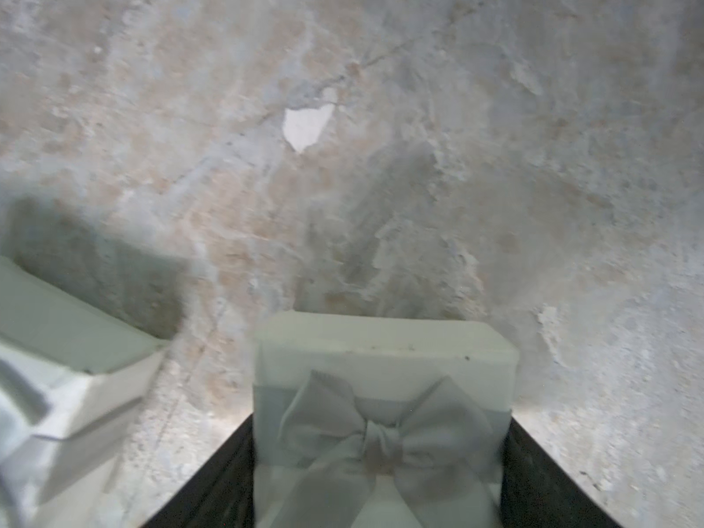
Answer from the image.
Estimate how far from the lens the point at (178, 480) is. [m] It's roughly 0.125 m from the lens.
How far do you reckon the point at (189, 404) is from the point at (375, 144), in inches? I get 4.7 in.
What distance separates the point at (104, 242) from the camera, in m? Estimated at 0.121 m.
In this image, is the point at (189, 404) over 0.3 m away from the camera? No.
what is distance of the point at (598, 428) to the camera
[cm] About 11.5 cm.
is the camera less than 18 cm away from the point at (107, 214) Yes.
